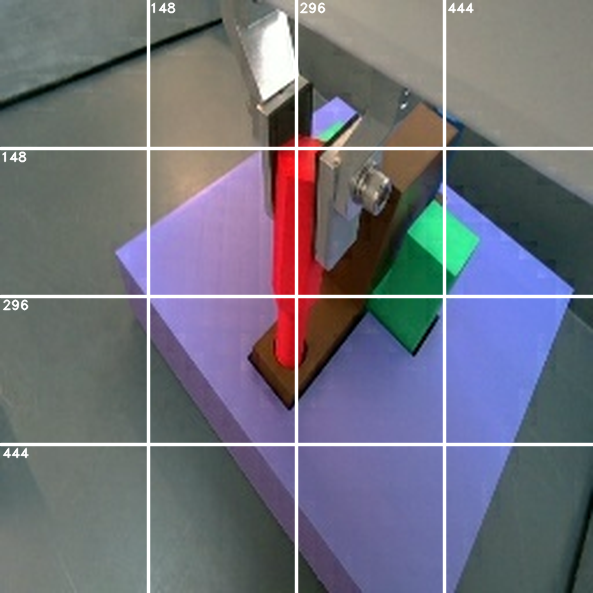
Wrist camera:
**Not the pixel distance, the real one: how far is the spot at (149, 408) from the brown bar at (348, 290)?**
about 0.143 m

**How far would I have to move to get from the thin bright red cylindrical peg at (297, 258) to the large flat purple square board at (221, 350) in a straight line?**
about 0.080 m

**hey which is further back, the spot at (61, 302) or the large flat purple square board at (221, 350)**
the spot at (61, 302)

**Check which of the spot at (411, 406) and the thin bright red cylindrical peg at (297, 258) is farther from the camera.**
the spot at (411, 406)

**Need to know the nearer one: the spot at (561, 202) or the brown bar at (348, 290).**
the brown bar at (348, 290)

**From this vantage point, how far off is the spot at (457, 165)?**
about 0.363 m

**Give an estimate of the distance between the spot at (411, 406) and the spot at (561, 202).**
about 0.227 m

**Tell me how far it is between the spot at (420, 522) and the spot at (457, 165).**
about 0.281 m

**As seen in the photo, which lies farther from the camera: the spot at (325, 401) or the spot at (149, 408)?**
the spot at (149, 408)

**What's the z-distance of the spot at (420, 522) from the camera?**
about 0.178 m

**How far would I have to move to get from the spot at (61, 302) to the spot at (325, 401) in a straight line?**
about 0.205 m

